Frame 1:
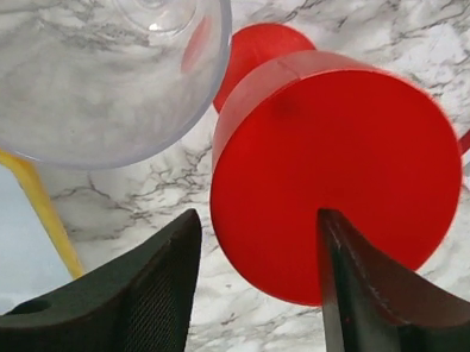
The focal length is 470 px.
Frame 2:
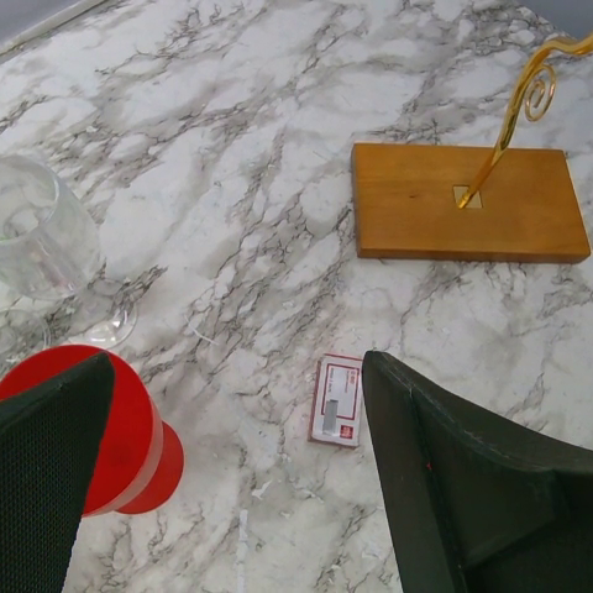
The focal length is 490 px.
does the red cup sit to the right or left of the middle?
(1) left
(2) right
(1) left
